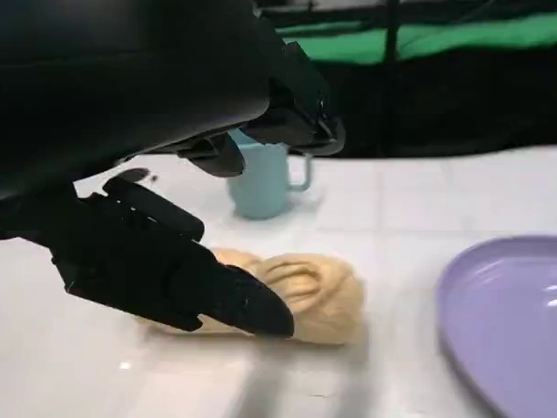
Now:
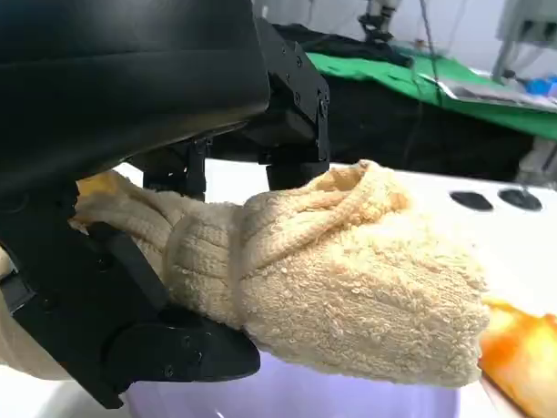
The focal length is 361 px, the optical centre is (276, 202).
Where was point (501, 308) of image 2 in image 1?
out of view
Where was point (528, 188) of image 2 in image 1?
out of view
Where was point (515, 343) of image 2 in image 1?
out of view
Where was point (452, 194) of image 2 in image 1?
out of view
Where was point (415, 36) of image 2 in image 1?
out of view
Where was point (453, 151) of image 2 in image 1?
out of view
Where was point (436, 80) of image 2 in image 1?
out of view
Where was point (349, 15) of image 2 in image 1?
out of view
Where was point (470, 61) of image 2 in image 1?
out of view
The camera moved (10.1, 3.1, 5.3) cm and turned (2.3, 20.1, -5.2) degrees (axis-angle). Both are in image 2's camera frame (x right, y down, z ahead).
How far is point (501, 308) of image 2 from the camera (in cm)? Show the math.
Same point in image 1: out of view, so can't triangulate
Depth: about 24.8 cm
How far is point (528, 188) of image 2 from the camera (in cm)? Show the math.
Same point in image 1: out of view, so can't triangulate
Depth: about 56.7 cm
